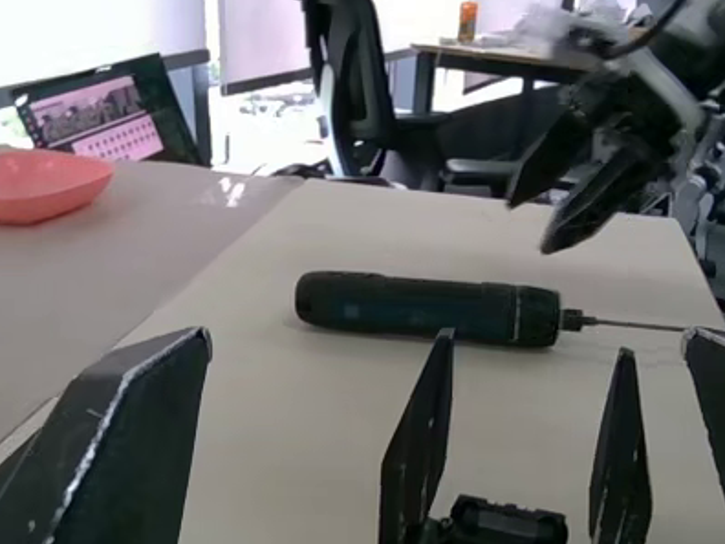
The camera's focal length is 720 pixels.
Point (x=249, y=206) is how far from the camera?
72.1 centimeters from the camera.

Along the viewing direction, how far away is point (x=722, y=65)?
About 40.9 centimeters from the camera.

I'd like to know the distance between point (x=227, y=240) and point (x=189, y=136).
It comes to 67.3 centimeters.

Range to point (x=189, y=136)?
About 124.8 centimeters.

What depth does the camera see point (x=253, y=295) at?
About 52.5 centimeters.

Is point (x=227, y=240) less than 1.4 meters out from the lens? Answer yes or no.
yes

